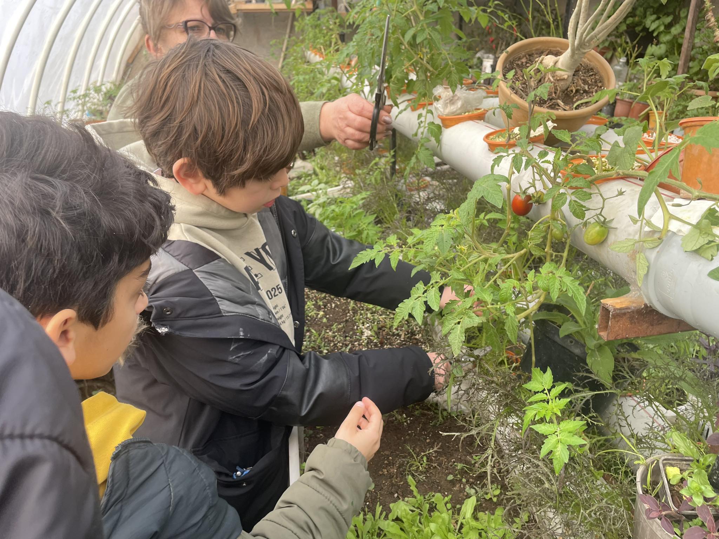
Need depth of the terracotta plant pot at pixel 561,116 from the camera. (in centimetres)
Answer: approximately 113.3 centimetres
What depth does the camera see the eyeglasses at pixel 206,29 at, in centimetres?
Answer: approximately 136.7 centimetres
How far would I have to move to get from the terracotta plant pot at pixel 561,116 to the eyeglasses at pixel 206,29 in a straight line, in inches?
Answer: approximately 27.8 inches
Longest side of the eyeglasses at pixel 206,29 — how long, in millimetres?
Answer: approximately 132 millimetres
